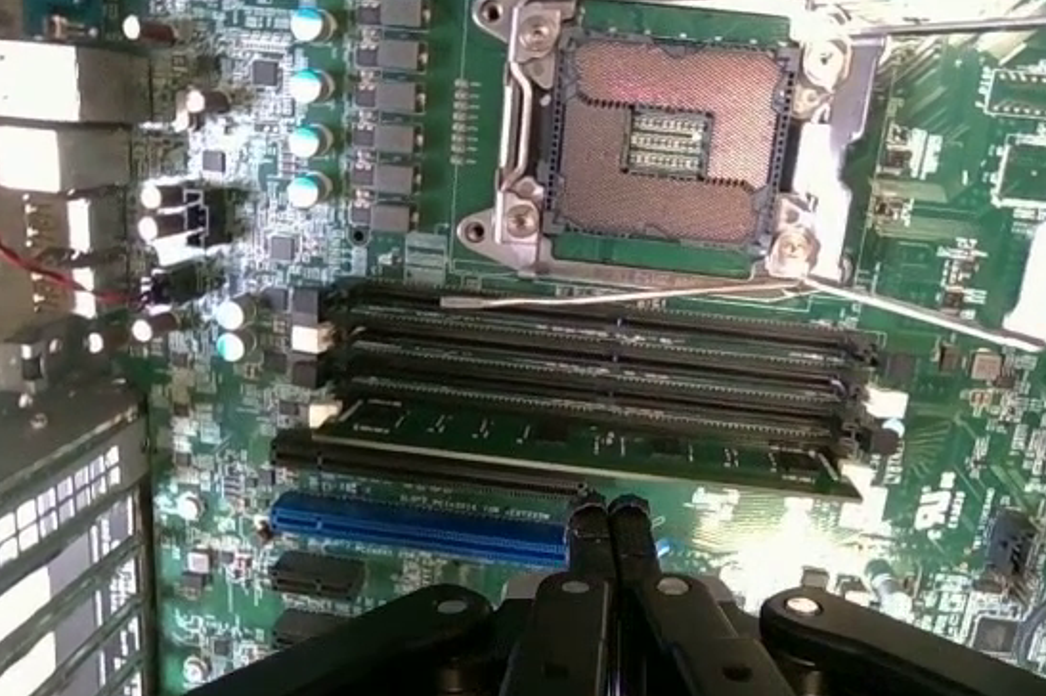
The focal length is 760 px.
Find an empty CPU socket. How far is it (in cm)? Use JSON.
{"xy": [660, 136], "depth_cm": 19.0}
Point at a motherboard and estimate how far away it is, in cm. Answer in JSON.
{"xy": [1016, 167], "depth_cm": 18.5}
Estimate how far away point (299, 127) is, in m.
0.195
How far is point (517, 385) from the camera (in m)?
0.207
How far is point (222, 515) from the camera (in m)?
0.229
